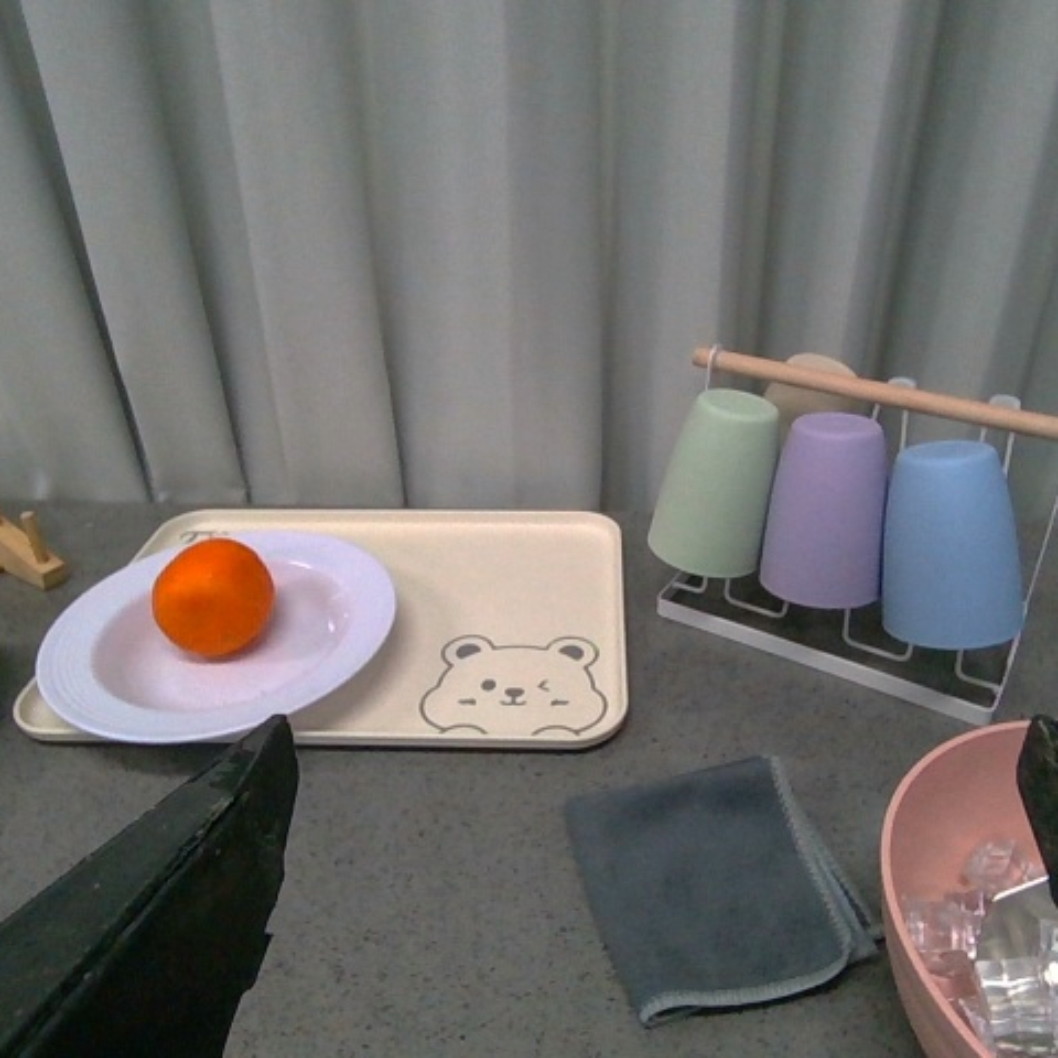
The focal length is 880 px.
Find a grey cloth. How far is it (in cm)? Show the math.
Position in the image: (721, 882)
Edges: (593, 916), (834, 863)
Span in pixels = sqrt((834 - 593)**2 + (916 - 863)**2) = 247 px
True span ~ 12.3 cm
Depth = focal length * true span / span in pixels = 880 * 12.3 / 247 = 43.8 cm
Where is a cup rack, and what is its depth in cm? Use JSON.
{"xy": [832, 660], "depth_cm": 57.8}
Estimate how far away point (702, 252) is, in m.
0.667
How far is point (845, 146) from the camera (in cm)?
64.1
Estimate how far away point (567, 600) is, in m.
0.658
